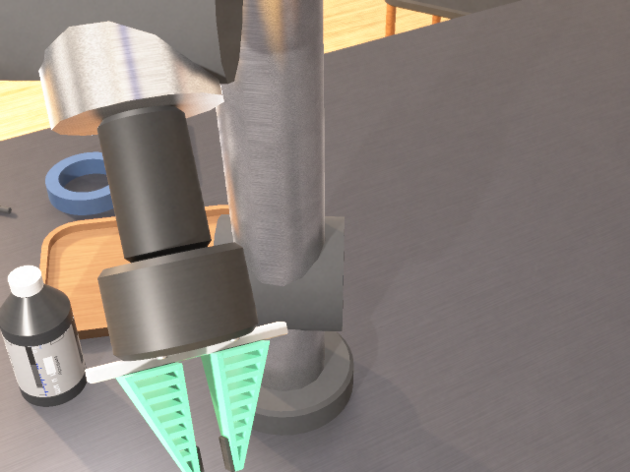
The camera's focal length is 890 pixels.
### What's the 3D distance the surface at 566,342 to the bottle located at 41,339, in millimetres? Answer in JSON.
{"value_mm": 543}

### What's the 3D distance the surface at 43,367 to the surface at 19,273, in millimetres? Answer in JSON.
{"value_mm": 97}

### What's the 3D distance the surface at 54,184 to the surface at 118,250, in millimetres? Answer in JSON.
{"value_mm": 148}

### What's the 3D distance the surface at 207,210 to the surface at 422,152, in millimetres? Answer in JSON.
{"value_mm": 323}

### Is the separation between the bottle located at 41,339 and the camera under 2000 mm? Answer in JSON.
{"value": true}

